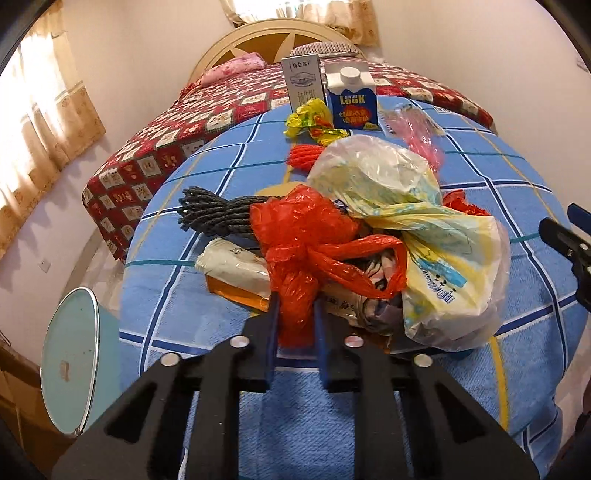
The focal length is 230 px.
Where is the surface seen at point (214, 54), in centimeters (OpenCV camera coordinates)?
(-85.5, -198.3, 167.3)

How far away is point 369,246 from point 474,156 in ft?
0.873

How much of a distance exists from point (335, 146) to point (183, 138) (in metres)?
0.614

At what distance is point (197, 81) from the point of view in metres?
1.642

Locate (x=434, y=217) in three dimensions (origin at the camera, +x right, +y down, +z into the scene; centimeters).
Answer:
(6.8, -1.2, 9.6)

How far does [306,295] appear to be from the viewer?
0.107m

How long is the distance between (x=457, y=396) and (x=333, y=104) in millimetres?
350

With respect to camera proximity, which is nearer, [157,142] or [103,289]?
[157,142]

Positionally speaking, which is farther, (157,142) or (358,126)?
(157,142)

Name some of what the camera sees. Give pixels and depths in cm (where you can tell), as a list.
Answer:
- yellow wrapper (310, 120): 27.2 cm
- white wrapper (233, 262): 15.0 cm
- blue Look carton (353, 100): 28.2 cm
- pink bag (417, 129)
- blue checked cloth (212, 320): 14.4 cm
- yellow-white plastic bag (417, 229): 10.1 cm

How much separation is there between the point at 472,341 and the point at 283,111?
46.2cm

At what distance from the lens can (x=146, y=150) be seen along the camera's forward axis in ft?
1.930

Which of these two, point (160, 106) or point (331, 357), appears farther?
point (160, 106)

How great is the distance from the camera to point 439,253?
95 millimetres

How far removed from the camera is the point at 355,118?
0.304m

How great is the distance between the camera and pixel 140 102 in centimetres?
178.5

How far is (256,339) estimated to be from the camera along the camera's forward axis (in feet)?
0.263

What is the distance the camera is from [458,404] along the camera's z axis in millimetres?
40
